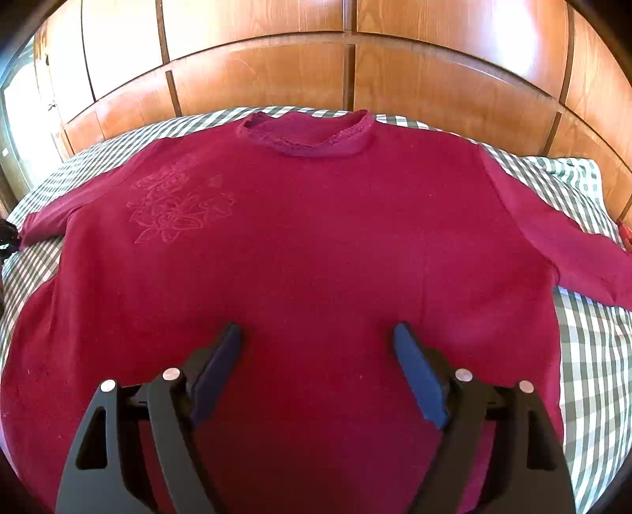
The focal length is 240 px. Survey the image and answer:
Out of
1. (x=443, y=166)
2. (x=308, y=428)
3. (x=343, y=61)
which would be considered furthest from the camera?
(x=343, y=61)

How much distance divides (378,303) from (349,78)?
0.38 m

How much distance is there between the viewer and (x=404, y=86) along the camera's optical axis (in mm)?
296

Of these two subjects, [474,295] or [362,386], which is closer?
[362,386]

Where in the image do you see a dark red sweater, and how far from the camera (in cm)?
(316, 237), 14.0 cm

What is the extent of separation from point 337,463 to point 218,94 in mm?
559

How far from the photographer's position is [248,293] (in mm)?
120

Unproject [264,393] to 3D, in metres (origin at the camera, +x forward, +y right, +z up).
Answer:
(0.091, -0.023, -0.055)

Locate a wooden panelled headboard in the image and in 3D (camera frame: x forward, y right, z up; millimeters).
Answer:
(316,71), at (313, -2, 320)

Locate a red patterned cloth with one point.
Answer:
(626,233)

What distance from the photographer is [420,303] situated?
4.46 inches

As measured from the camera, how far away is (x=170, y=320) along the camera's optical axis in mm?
109

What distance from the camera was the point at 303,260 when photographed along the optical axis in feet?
0.43

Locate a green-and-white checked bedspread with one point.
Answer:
(589, 356)

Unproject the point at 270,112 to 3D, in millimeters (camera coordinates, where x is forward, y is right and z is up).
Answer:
(311, -71, 228)

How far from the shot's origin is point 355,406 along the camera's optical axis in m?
0.09

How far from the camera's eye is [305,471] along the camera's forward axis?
0.228ft

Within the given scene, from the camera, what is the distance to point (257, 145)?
20.6 cm

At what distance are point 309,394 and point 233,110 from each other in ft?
1.38

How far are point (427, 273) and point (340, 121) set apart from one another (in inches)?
8.38

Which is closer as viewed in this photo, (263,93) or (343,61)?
(343,61)
